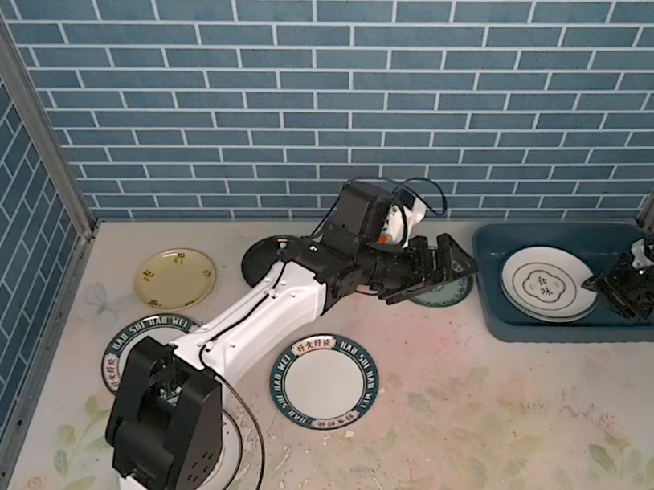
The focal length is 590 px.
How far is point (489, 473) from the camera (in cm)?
90.1
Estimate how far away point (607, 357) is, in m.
1.043
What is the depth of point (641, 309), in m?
0.962
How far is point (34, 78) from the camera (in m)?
1.031
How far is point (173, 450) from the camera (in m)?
0.517
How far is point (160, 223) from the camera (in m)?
1.279
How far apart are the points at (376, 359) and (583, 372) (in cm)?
36.0
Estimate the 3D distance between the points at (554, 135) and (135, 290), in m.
0.847
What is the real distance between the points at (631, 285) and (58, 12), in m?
1.007
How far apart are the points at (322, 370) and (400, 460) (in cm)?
20.4
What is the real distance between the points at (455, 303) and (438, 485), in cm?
34.3
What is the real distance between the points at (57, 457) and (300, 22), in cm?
78.6
